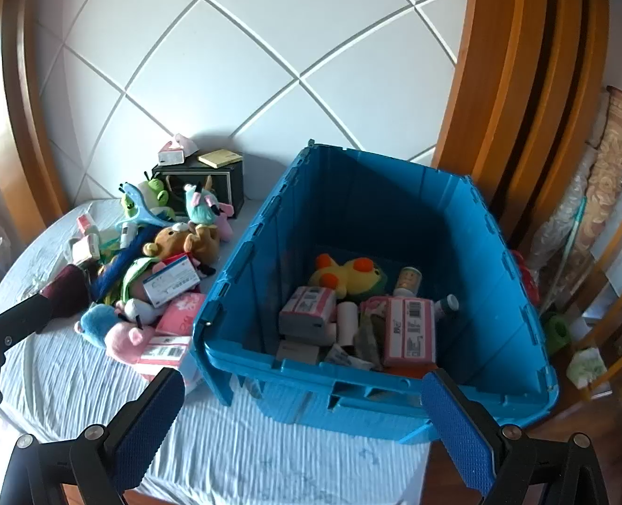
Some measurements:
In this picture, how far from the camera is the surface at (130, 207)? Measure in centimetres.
Approximately 73.1 cm.
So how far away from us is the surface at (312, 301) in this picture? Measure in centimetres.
Approximately 52.3 cm.
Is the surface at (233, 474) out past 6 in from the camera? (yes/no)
Yes.
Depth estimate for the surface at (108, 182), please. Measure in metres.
Approximately 0.966 m.
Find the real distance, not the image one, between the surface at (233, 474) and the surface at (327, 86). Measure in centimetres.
Approximately 96.2 cm.
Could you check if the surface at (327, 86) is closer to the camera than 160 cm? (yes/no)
Yes.
